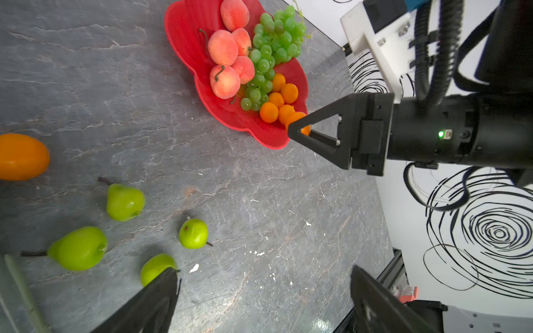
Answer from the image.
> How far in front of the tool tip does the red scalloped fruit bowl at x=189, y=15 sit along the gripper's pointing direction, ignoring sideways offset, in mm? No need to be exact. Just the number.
239
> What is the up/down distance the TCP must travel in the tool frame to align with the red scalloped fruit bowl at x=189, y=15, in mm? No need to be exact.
145 up
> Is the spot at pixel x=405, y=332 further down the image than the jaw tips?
yes
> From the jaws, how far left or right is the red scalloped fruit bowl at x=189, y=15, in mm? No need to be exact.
97 to the left
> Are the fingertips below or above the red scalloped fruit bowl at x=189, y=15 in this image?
below
